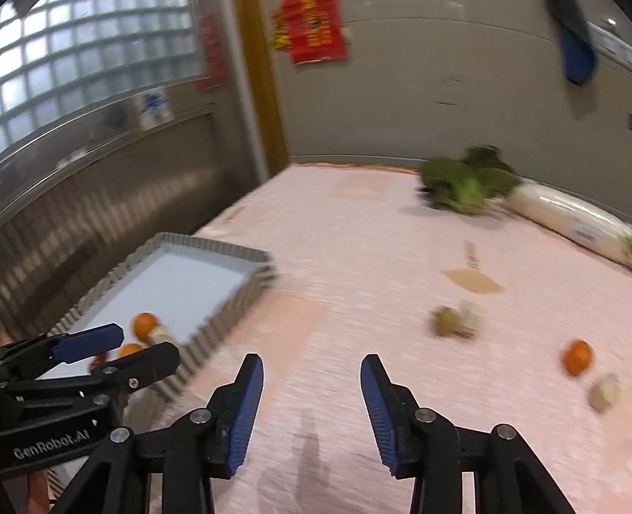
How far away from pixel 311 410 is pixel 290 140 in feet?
2.64

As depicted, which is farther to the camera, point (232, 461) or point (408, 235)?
point (408, 235)

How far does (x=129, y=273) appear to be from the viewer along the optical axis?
350 millimetres

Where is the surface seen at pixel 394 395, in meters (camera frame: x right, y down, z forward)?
(0.027, 0.046, 0.083)

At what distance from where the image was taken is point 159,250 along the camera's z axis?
395 millimetres

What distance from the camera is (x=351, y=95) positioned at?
664 mm

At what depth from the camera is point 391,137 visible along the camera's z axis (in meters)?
0.69

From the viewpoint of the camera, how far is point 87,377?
0.08 meters

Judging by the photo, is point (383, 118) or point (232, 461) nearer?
point (232, 461)

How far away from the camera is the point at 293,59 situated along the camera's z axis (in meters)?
0.65

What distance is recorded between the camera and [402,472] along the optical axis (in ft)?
0.19

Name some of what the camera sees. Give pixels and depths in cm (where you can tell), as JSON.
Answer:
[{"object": "brownish fruit", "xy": [447, 321], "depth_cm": 21.8}, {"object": "pink tabletop", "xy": [351, 296], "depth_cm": 28.3}, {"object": "orange", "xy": [578, 356]}, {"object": "pale chunk", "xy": [604, 392]}, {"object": "white radish", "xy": [578, 226]}]

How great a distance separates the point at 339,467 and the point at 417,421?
120 mm

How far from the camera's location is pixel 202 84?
0.54 meters

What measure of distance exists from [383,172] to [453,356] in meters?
0.46

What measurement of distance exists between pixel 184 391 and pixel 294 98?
2.604 feet

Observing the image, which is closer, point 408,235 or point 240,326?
point 240,326

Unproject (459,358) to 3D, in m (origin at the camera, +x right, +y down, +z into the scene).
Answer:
(0.123, 0.083, 0.203)
